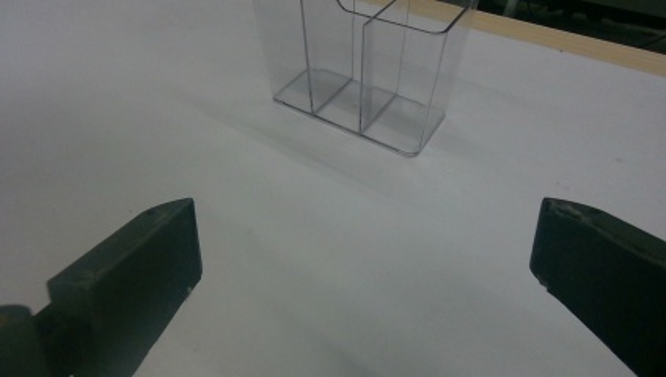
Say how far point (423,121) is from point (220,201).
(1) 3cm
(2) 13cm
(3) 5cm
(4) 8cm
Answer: 2
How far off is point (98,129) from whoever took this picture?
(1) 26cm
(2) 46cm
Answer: 1
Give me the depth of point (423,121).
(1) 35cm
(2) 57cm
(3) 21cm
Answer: 3
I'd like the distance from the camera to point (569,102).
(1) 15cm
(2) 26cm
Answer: 2
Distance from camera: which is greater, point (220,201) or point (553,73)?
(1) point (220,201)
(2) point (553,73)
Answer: 2
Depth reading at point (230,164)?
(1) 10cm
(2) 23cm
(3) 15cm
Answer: 2
